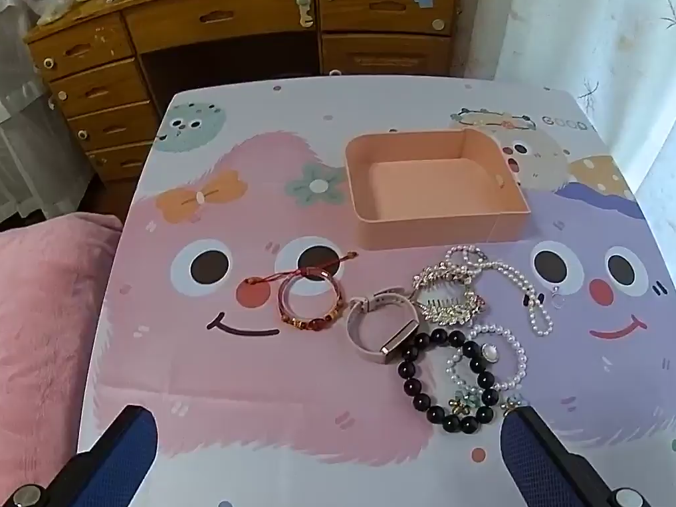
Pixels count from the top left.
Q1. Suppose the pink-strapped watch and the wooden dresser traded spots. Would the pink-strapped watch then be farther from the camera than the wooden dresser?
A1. Yes.

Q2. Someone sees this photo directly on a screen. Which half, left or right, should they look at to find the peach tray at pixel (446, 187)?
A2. Right.

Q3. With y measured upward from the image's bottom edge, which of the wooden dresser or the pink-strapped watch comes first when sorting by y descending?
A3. The wooden dresser.

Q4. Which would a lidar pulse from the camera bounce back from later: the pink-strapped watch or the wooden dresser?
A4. The wooden dresser.

